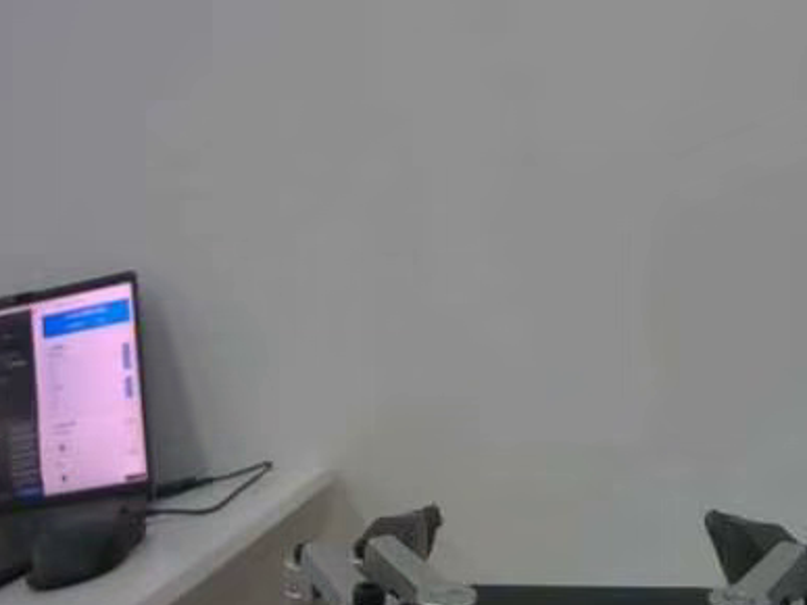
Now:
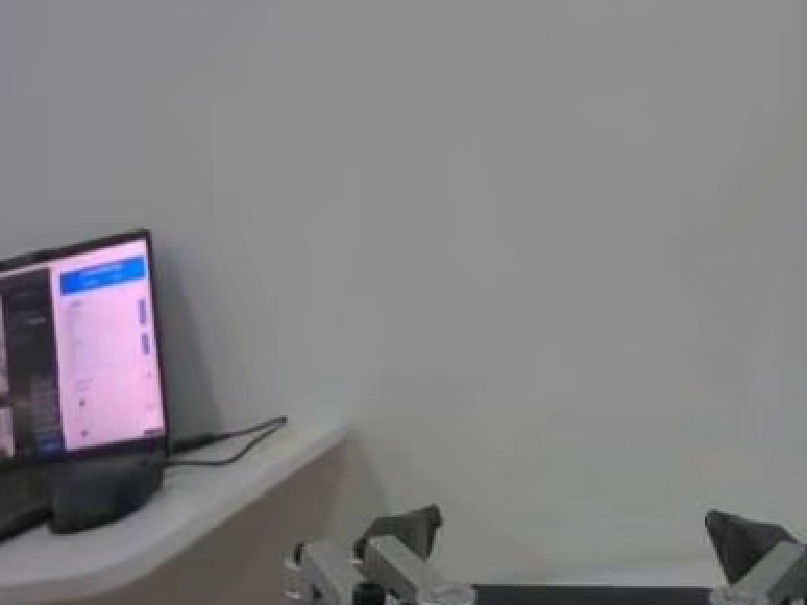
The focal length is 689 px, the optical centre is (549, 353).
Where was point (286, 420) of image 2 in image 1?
[271, 465]
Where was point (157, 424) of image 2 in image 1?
[139, 470]
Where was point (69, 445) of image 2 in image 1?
[48, 490]
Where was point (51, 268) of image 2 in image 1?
[33, 310]
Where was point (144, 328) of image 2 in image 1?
[128, 372]
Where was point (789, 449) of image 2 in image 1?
[773, 495]
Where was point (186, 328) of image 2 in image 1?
[171, 371]
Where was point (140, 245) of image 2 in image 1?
[125, 287]
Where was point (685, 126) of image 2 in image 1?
[670, 178]
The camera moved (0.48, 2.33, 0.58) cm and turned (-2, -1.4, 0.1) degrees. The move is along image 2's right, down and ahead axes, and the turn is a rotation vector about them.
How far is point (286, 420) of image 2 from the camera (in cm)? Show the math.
In image 1: (271, 465)
Lens distortion: small
With the camera's turn undone = (271, 465) rotated by (2, 1.4, -0.1) degrees = (292, 440)
Disparity in y = 440 - 420 = 20 px
Pixels from centre = 440 - 353 = 87 px
Depth = (focal length × move down - pixels from centre × move ahead) / disparity = (689 × 2.33 - 87 × 0.58) / 20 = (1605.37 - 50.46) / 20 = 1554.91 / 20 = 77.7 cm
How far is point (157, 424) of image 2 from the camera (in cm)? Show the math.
In image 1: (139, 470)
Lens distortion: small
With the camera's turn undone = (139, 470) rotated by (2, 1.4, -0.1) degrees = (164, 445)
Disparity in y = 445 - 424 = 21 px
Pixels from centre = 445 - 353 = 92 px
Depth = (focal length × move down - pixels from centre × move ahead) / disparity = (689 × 2.33 - 92 × 0.58) / 21 = (1605.37 - 53.36) / 21 = 1552.01 / 21 = 73.9 cm
